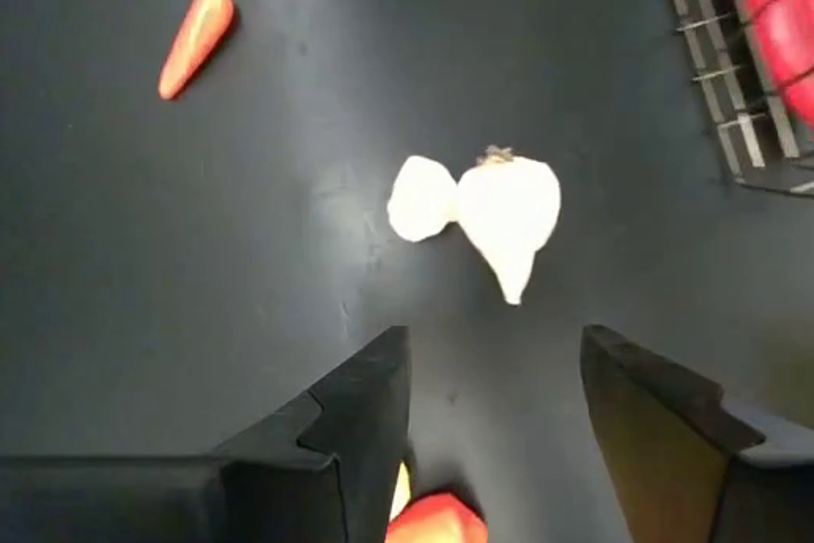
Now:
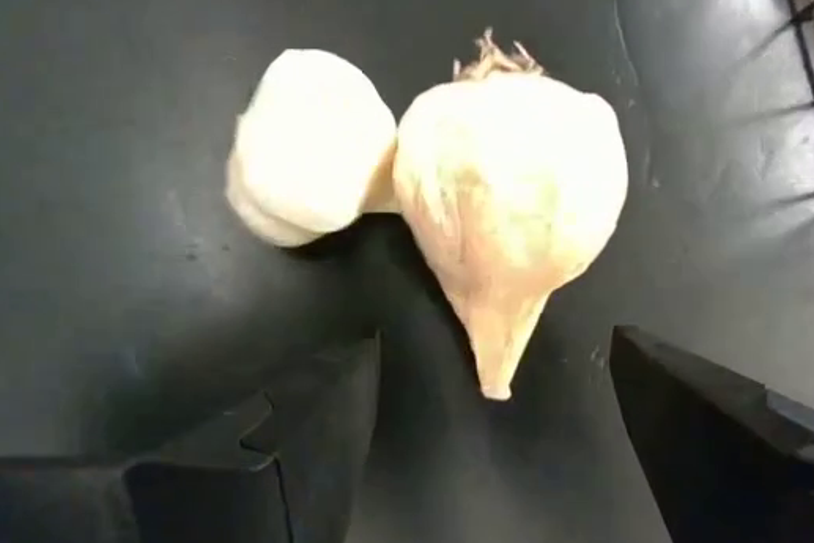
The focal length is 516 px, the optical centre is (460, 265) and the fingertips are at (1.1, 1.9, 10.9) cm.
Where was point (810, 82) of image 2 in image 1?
[705, 116]
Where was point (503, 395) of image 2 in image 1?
[516, 302]
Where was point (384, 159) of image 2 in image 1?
[452, 202]
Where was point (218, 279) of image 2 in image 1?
[386, 254]
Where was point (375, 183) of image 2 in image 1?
[450, 210]
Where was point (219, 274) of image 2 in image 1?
[387, 252]
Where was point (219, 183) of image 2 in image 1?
[384, 214]
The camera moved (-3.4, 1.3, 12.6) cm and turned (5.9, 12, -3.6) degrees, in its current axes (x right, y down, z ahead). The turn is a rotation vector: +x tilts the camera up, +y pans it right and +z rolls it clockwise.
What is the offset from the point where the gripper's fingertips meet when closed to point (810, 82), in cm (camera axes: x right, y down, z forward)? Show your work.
Match in image 1: (705, 116)
Lens distortion: small
With the camera's turn undone = (705, 116) rotated by (-5.9, -12, 3.6) degrees = (585, 192)
Disparity in x = 585 - 810 = -225 px
Pixels from centre = 585 - 460 = 125 px
Depth = (focal length * move right - pixels from centre * move ahead) / disparity = (516 * (-3.4) - 125 * 12.6) / (-225) = (-1754.4 - 1575) / (-225) = -3329.4 / (-225) = 14.8 cm
Right of the camera: about 10.2 cm
Down from the camera: about -5.3 cm
Offset = (right, down, depth) - fingertips = (10.2, -5.3, 14.8) - (1.1, 1.9, 10.9) = (9.1, -7.2, 3.9) cm
Would closing now pinch that exact spot? no
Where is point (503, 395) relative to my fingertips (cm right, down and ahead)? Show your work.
Match in image 1: (516, 302)
Lens distortion: small
With the camera's turn undone = (516, 302) rotated by (-5.9, -12, 3.6) degrees = (403, 356)
Disparity in x = 403 - 503 = -100 px
Pixels from centre = 403 - 460 = -57 px
Depth = (focal length * move right - pixels from centre * move ahead) / disparity = (516 * (-3.4) - (-57) * 12.6) / (-100) = (-1754.4 - (-718.2)) / (-100) = -1036.2 / (-100) = 10.4 cm
Right of the camera = (x - centre x) * depth / focal length = (503 - 460) * 10.4 / 516 = 0.9 cm
Down from the camera = (y - centre y) * depth / focal length = (395 - 265) * 10.4 / 516 = 2.6 cm
Offset = (right, down, depth) - fingertips = (0.9, 2.6, 10.4) - (1.1, 1.9, 10.9) = (-0.2, 0.7, -0.5) cm
Would closing now pinch that exact spot? yes
